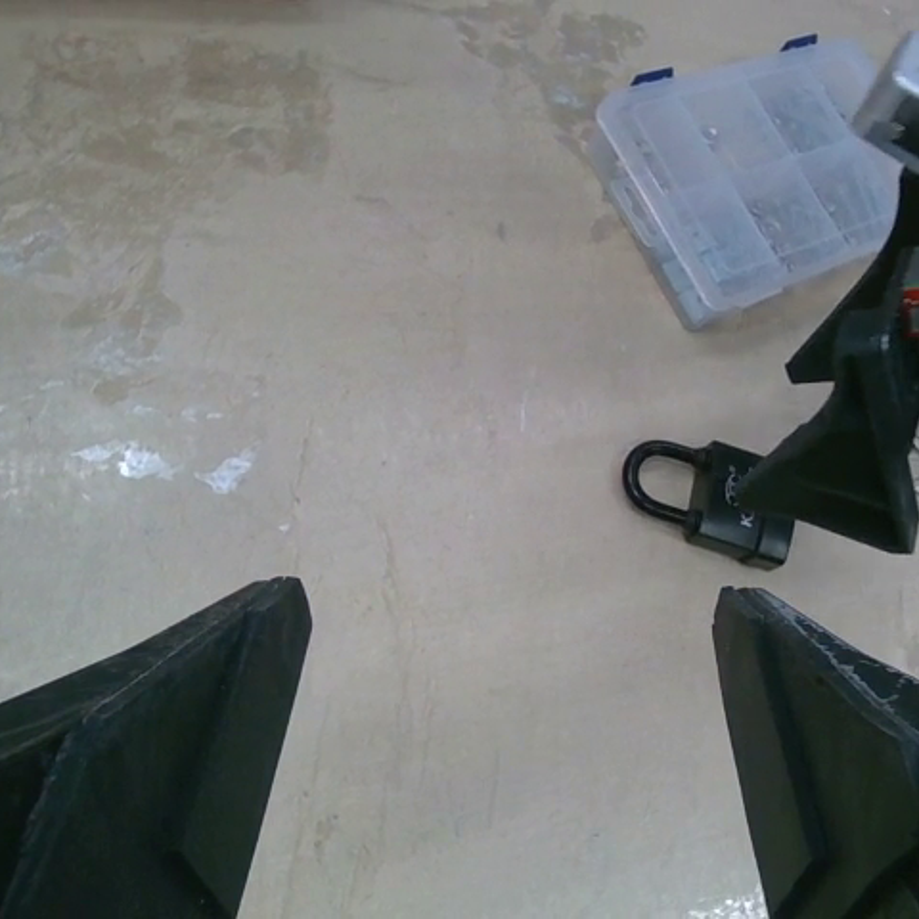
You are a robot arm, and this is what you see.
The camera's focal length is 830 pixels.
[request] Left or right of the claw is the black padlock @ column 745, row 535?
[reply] right
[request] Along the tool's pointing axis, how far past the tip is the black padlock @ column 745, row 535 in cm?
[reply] 16.3
